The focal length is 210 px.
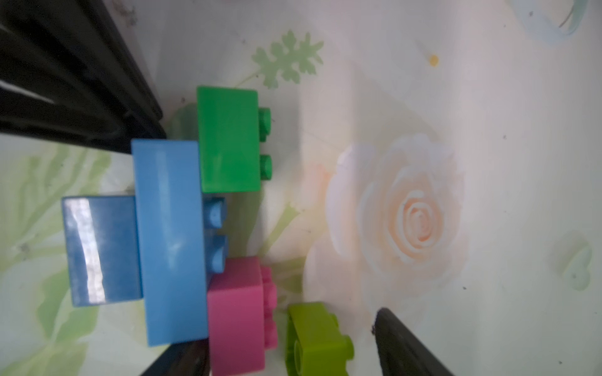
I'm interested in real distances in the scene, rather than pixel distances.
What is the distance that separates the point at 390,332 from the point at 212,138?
0.092 meters

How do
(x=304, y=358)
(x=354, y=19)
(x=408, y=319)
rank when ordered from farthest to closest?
(x=408, y=319), (x=354, y=19), (x=304, y=358)

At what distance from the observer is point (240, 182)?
7.5 cm

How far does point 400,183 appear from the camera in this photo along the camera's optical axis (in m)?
0.129

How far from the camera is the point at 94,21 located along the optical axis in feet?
0.199

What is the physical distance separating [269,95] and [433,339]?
18.1 centimetres

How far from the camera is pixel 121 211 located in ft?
0.229

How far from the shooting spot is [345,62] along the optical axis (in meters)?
0.116

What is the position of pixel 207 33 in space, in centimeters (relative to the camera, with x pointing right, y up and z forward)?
(-4.2, 7.2, 10.0)

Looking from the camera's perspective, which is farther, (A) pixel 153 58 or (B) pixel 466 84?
(B) pixel 466 84

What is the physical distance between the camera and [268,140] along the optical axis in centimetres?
11.0

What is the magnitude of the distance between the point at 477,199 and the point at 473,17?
10.9 cm

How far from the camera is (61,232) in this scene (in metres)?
0.093

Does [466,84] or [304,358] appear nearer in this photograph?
[304,358]

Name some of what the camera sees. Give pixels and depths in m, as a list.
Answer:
- dark blue brick (100, 250): 0.070 m
- green brick (228, 140): 0.073 m
- light blue brick (169, 240): 0.071 m

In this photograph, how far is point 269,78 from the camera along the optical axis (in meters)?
0.108

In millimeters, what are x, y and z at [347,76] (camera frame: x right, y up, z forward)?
(29, 62, 117)

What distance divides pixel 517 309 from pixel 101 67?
27.4cm
